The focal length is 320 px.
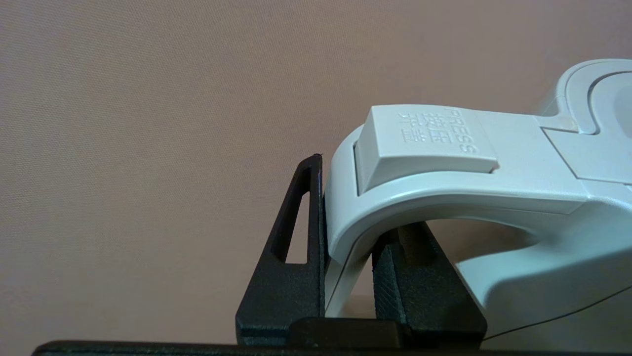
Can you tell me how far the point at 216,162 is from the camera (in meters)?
0.27

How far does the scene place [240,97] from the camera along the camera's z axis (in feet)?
0.81

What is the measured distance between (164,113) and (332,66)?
0.13m

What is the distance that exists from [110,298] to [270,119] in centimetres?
22.9

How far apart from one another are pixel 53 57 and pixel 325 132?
0.20 meters

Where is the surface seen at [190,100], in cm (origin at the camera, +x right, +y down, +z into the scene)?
(-9.4, -6.2, 24.1)

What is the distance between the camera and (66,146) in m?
0.23

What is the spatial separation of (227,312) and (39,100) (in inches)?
9.88

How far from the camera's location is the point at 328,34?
244mm

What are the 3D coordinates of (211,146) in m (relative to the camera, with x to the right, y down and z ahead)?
(-0.085, -0.029, 0.261)

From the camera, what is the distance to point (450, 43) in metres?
0.27

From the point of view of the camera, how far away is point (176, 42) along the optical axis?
8.73 inches

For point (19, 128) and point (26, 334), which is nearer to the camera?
point (19, 128)

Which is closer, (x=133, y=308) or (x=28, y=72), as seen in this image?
(x=28, y=72)

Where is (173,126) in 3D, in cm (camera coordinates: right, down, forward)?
(-10.9, -4.3, 24.6)

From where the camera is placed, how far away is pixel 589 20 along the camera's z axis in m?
0.29

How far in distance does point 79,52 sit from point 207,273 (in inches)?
8.28

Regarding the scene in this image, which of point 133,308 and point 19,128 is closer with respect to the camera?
point 19,128

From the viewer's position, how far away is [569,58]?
0.31m

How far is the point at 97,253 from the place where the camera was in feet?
0.91
